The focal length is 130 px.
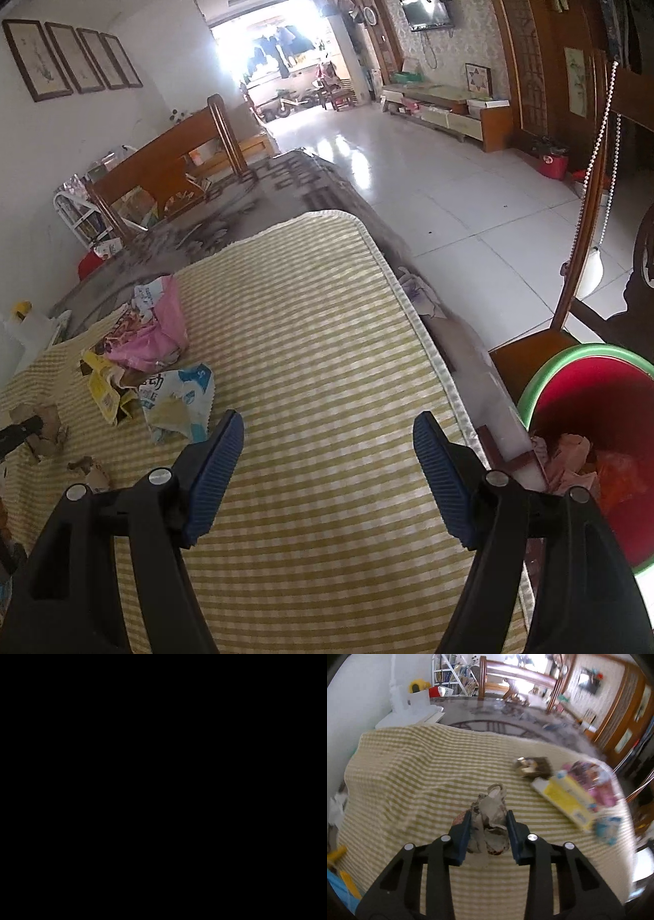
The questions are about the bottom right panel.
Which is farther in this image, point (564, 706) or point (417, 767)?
point (564, 706)

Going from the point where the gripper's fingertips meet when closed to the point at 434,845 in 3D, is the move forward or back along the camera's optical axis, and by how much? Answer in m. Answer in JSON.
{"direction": "back", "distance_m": 0.064}

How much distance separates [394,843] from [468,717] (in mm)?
355

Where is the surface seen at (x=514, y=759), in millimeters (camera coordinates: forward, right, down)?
(248, 49, -47)

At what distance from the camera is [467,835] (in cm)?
8.9

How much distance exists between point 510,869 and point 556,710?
12.079 ft

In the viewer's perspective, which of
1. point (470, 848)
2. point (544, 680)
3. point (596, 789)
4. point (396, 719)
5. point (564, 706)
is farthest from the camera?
point (564, 706)

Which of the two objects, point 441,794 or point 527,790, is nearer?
point 441,794

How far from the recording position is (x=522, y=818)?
7.01 inches

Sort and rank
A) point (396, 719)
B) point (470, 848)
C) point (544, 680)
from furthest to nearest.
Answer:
point (544, 680) → point (396, 719) → point (470, 848)

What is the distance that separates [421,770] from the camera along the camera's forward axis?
188mm

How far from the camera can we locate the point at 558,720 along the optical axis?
1.504ft

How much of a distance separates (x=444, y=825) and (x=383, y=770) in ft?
0.444

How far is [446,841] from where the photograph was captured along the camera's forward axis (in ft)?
0.237

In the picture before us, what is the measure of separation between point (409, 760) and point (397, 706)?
24.8 cm

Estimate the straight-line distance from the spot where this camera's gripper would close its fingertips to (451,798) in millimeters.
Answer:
77

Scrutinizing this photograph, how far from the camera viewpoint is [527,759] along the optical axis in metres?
0.225

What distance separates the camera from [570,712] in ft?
7.004

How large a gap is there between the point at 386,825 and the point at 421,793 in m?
0.076

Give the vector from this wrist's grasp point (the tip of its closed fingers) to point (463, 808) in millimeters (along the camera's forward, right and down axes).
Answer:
(44, -38, 3)

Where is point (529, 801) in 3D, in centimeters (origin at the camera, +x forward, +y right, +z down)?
(19.7, 6.3, 3.2)

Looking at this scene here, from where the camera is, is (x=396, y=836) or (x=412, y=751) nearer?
(x=396, y=836)

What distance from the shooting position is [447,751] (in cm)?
23.4

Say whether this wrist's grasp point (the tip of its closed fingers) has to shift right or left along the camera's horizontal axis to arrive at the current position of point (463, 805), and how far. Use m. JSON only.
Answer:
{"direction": "left", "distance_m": 0.039}

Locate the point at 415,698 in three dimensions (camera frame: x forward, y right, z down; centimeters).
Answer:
(23.5, -19.8, -22.3)

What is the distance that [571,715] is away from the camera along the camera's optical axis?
2118mm

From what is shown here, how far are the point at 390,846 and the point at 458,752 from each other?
0.202 metres
